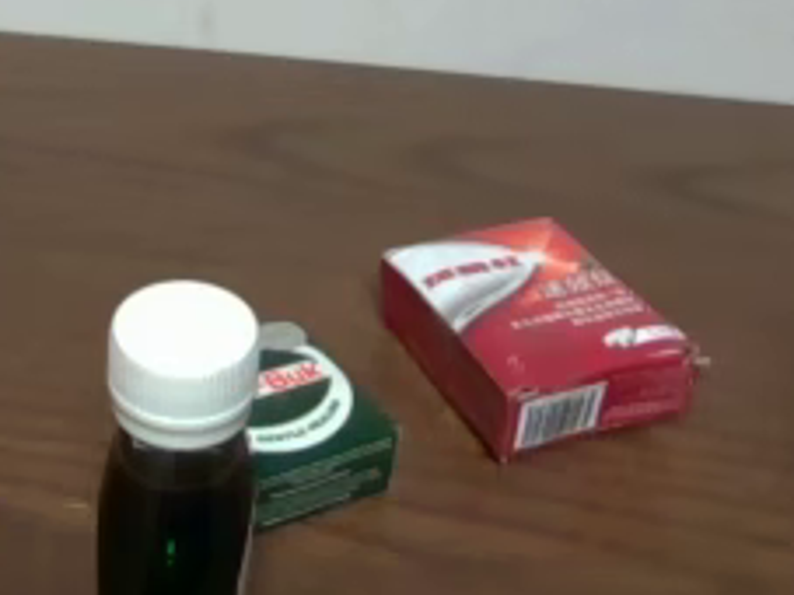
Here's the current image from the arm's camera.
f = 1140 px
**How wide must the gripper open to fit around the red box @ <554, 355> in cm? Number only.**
7.6

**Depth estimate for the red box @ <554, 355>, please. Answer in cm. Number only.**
35.1

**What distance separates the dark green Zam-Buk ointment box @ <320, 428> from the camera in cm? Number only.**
32.4

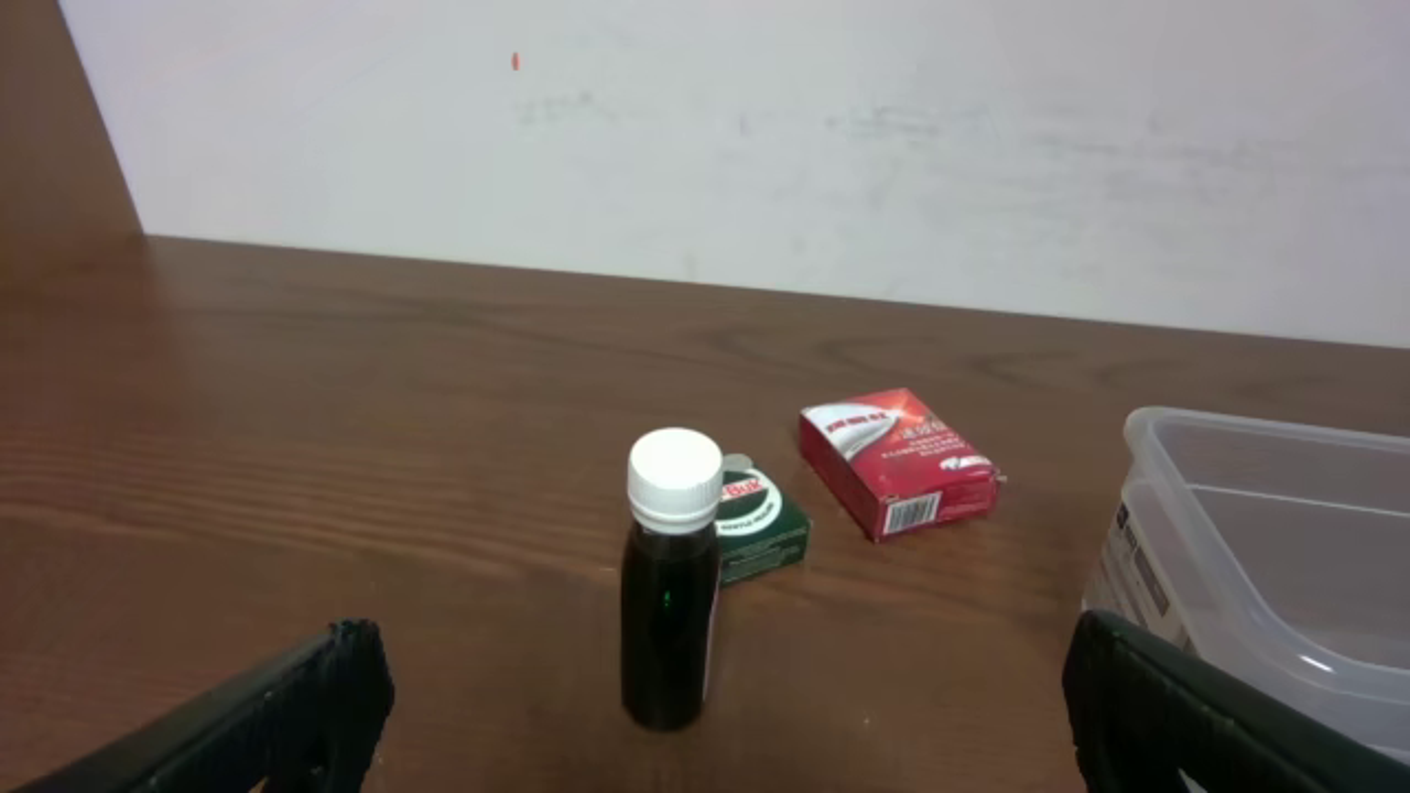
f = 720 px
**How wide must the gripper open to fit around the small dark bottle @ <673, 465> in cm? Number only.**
3.0

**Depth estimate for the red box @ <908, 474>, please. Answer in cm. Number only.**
35.2

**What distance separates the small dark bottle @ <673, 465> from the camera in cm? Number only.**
21.5

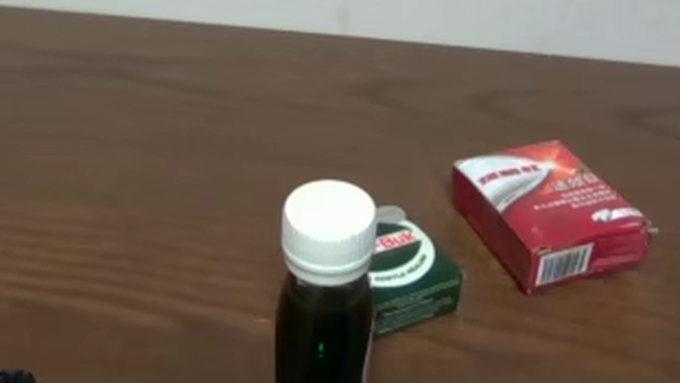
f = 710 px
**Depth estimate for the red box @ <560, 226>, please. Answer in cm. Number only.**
35.1

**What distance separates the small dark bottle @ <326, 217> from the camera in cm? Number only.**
21.4

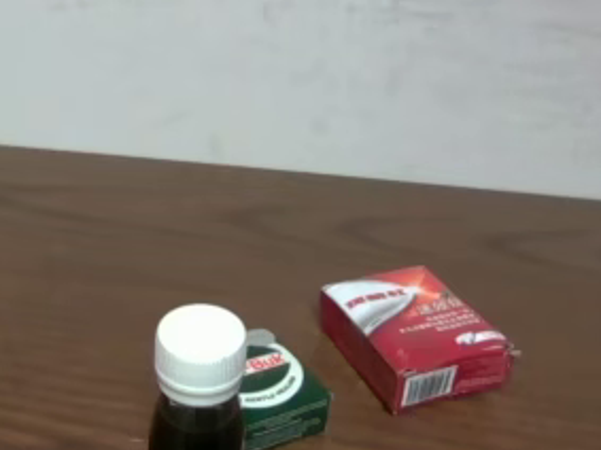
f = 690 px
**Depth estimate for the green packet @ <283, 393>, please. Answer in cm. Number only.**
32.4

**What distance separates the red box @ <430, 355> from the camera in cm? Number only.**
34.9

